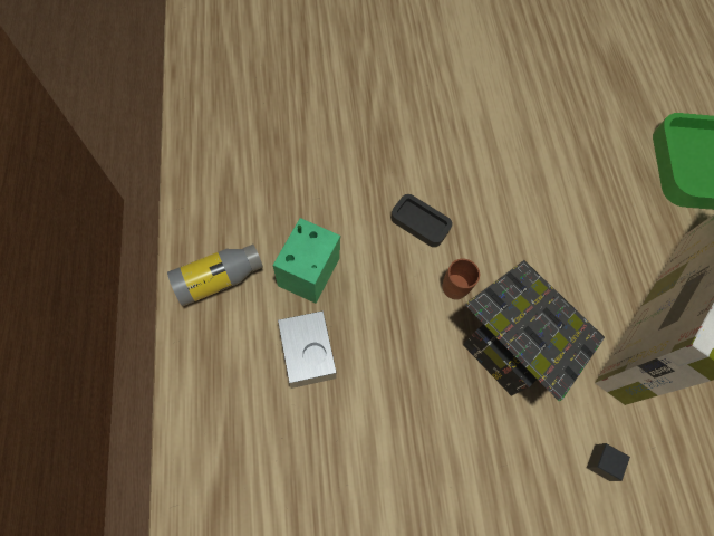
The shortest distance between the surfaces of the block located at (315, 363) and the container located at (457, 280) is 14.6 cm.
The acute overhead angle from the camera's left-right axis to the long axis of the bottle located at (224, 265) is 26 degrees.
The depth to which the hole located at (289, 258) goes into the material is 1.7 cm.
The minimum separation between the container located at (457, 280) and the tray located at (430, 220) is 3.9 cm.
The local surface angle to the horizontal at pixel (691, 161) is 0 degrees.
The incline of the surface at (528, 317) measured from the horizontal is 33 degrees.
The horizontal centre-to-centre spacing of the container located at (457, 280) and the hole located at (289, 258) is 19.6 cm.
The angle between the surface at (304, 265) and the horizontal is 0 degrees.
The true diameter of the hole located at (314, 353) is 2.6 cm.
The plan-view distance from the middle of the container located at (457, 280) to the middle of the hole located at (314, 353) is 19.0 cm.
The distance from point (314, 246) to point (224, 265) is 10.4 cm.
